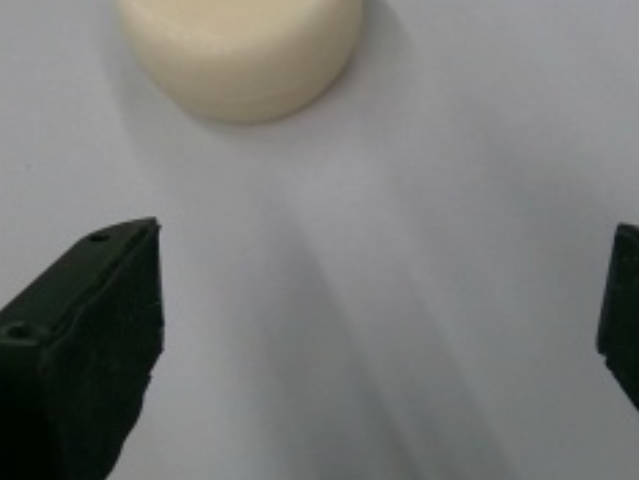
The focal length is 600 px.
Report the depth value at the surface at (275,245). Use cm. Answer in a sentence.
I'd estimate 15.9 cm.
What's the distance from my viewpoint to the surface at (374,357) in cm? Tell me briefly.
Estimated at 14.9 cm.
In the actual world, the surface at (297,133) is how far from the surface at (484,61) in cm? Tell me briefly.
roughly 5.8 cm
